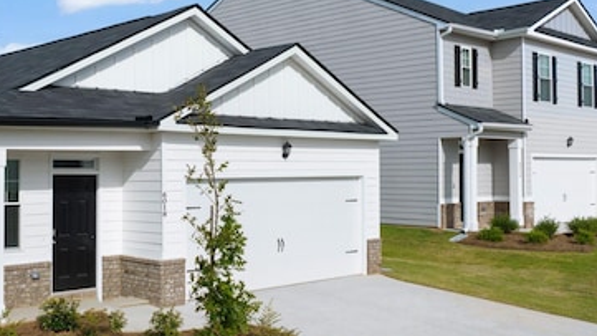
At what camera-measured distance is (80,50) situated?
45.8 ft

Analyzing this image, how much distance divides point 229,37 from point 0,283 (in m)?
7.43

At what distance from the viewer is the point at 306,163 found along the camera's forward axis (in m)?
14.7

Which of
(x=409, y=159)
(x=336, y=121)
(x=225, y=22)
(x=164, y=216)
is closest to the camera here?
(x=164, y=216)

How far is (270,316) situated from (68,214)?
4.16 meters

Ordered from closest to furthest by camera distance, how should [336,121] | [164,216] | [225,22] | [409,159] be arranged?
1. [164,216]
2. [336,121]
3. [409,159]
4. [225,22]

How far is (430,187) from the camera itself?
22242 millimetres

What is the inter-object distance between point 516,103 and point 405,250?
7.50 meters

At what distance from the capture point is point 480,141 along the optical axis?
2399cm

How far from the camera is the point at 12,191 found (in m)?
11.2

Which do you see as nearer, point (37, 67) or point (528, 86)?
point (37, 67)

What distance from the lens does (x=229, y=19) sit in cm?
2757

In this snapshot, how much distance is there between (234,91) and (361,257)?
5169 millimetres

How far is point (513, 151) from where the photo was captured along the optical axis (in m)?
23.5

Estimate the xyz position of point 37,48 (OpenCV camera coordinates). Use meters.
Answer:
(-6.80, -3.10, 17.05)

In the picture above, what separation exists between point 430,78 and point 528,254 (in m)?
6.26

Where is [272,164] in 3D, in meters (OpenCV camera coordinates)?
(-0.55, -0.07, 13.96)

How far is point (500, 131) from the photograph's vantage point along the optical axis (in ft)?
75.1

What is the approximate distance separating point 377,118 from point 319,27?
9612 millimetres

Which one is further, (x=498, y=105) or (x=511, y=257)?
(x=498, y=105)

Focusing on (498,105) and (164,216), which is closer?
(164,216)

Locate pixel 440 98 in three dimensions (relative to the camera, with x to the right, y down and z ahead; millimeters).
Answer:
(4467, -2212, 22078)

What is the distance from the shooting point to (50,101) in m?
11.5
